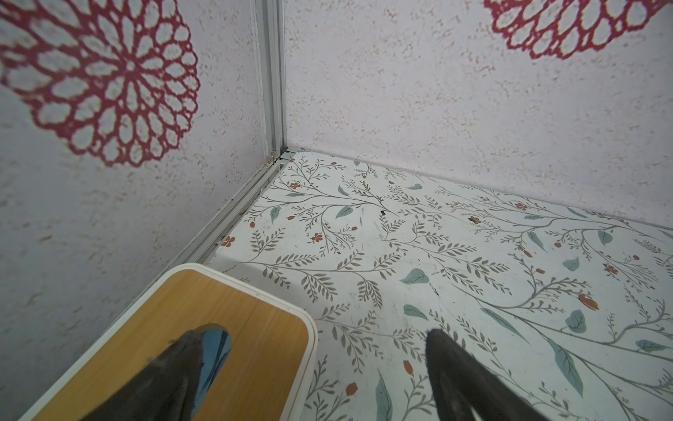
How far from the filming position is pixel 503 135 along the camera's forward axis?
373 millimetres

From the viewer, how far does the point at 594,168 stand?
0.360 m

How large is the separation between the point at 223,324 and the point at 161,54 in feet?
0.836

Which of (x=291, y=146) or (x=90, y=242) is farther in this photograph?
(x=291, y=146)

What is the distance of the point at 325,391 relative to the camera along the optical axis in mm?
179

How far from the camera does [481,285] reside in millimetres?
252

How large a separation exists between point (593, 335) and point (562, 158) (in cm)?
26.5

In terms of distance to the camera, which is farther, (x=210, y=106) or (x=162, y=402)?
(x=210, y=106)

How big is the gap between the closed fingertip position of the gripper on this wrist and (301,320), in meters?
0.066

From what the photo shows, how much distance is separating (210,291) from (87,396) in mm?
74

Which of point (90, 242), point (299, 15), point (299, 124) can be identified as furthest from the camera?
point (299, 124)

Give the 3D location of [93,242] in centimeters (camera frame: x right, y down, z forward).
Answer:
(-20.8, 3.0, 22.0)

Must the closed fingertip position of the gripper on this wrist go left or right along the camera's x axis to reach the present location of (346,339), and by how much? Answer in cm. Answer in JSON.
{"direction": "right", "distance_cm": 2.7}

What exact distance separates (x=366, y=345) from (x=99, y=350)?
0.610ft

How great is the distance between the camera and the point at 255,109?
42.0 centimetres

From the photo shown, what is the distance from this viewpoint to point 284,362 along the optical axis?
14.0 centimetres

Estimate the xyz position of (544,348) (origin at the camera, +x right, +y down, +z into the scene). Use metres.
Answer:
(0.202, 0.115, 0.208)

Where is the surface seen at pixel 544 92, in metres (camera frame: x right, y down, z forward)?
(0.319, -0.152, 0.329)

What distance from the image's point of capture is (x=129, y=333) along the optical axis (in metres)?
0.147

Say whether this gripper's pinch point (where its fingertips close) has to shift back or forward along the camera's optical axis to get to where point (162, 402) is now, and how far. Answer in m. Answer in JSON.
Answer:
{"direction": "back", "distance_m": 0.033}

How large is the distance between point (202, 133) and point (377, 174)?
0.893ft

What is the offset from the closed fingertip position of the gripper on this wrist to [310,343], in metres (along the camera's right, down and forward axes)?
(-0.003, 0.028, 0.053)

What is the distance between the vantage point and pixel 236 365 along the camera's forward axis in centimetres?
13.8

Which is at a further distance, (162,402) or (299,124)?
(299,124)

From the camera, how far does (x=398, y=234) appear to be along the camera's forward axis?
30.1 centimetres

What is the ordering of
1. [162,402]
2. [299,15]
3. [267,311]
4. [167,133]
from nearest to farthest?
1. [162,402]
2. [267,311]
3. [167,133]
4. [299,15]

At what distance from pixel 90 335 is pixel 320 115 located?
425 mm
